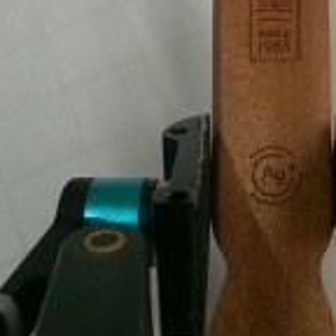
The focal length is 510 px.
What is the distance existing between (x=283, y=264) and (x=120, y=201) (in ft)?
0.099

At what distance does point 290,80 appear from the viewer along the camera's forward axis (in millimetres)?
91

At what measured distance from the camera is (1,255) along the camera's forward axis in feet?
0.445

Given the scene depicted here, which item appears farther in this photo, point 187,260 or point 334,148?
point 334,148

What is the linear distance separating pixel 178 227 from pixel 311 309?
0.031m

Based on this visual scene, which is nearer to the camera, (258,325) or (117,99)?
(258,325)

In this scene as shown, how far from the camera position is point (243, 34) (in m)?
0.092

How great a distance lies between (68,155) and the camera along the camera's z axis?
141 millimetres

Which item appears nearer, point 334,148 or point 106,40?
point 334,148

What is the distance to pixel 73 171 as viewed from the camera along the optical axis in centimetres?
13.9

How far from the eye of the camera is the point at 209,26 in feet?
0.481

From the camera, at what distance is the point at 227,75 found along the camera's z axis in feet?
0.302

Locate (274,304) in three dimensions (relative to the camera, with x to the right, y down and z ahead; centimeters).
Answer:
(1.8, 2.3, 8.5)

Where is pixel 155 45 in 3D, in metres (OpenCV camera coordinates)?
(-0.004, -0.036, 0.147)

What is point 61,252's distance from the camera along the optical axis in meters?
0.068

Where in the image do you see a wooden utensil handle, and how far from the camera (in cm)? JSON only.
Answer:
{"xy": [269, 36], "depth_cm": 9.2}

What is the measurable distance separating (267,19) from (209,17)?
0.192ft

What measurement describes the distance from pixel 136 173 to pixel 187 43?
41mm
